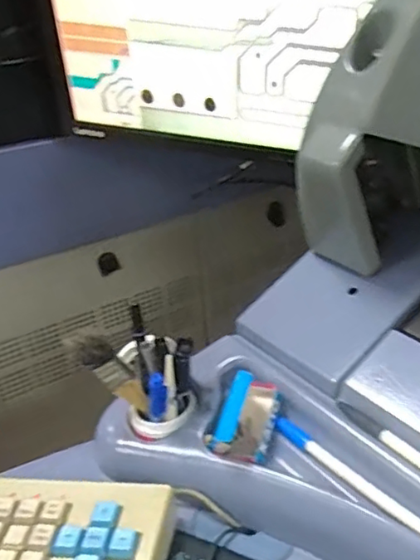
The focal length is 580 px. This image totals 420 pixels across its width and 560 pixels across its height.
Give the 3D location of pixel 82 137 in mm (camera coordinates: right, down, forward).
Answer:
(-152, -173, 719)

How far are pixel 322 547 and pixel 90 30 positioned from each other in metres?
0.547

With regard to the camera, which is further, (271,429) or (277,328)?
(277,328)

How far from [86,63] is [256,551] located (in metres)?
0.522

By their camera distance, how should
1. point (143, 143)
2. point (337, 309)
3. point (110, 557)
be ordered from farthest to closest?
1. point (143, 143)
2. point (337, 309)
3. point (110, 557)

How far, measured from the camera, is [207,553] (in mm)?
417

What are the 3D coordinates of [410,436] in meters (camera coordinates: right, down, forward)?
(0.139, 0.108, 0.393)

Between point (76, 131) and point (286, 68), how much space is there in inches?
10.73

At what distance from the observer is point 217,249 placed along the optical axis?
104.2 centimetres

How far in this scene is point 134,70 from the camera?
0.645 m

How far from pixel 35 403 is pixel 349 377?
66.6cm

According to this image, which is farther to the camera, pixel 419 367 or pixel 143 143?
pixel 143 143

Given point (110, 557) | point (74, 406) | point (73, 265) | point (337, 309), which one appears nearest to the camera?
point (110, 557)

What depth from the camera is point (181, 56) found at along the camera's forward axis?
0.615 metres

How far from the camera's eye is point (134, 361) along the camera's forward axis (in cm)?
48.7

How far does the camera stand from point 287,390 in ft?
1.493

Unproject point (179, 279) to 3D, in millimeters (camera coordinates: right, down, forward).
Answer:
(-51, -2, 1025)

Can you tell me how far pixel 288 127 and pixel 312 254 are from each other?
166mm

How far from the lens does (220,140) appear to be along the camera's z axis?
2.193 ft

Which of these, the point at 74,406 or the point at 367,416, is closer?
the point at 367,416

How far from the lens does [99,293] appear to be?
956 millimetres

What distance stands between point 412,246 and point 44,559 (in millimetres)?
371

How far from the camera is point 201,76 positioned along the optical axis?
24.40 inches
